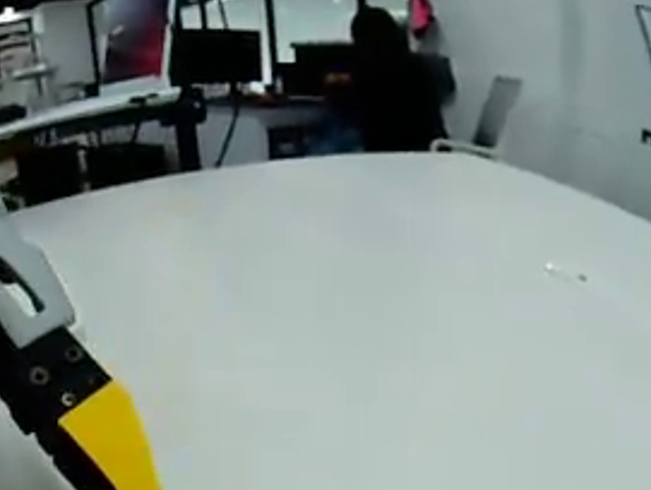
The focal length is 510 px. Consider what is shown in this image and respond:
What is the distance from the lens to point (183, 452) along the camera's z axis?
0.18 meters

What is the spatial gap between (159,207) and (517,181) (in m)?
0.67

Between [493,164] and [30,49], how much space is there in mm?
5328

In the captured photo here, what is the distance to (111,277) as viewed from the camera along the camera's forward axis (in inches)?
13.09

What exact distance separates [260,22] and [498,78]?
2.56 metres

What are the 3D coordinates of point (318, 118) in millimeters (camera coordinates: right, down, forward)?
(-3, -561, 2231)

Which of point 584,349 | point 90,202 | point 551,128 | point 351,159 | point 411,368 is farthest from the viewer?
point 551,128

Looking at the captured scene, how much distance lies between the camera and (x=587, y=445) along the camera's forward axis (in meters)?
0.21

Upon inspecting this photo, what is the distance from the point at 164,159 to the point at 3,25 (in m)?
4.01

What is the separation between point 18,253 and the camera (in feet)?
0.44

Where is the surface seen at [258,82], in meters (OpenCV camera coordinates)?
(-0.330, -0.976, 2.929)

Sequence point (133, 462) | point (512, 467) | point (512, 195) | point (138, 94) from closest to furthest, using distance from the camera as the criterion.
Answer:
point (133, 462)
point (512, 467)
point (138, 94)
point (512, 195)

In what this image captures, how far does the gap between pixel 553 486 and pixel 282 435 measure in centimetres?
12.0

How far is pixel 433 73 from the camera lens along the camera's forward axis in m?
2.36

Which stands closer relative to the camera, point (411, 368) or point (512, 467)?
point (512, 467)

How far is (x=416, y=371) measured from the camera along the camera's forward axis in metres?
0.25

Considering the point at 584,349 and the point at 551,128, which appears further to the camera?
the point at 551,128

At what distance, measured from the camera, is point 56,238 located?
412mm

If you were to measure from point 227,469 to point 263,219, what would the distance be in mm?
326

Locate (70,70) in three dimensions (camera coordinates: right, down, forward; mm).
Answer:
(-2578, -2129, 4998)

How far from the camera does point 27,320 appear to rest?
0.12 metres

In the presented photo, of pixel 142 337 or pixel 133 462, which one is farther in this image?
pixel 142 337

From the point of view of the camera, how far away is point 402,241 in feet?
1.48
